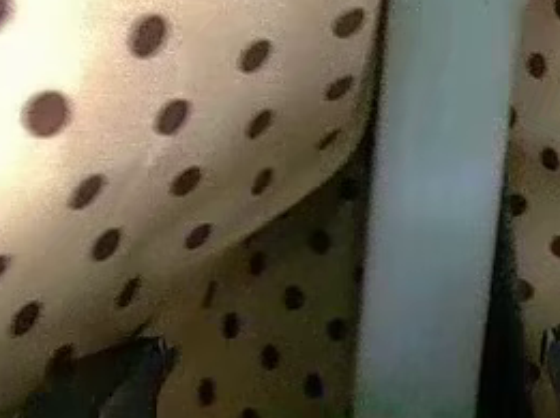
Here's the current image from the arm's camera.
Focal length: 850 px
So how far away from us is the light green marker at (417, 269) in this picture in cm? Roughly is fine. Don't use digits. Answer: eleven centimetres
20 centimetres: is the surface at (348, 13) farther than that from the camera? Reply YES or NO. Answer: NO
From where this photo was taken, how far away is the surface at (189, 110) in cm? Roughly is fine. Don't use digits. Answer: eight centimetres
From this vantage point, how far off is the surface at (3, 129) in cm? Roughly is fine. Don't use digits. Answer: seven centimetres
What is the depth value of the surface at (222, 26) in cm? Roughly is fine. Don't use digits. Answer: eight centimetres
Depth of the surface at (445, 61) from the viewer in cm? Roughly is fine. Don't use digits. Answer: eleven centimetres
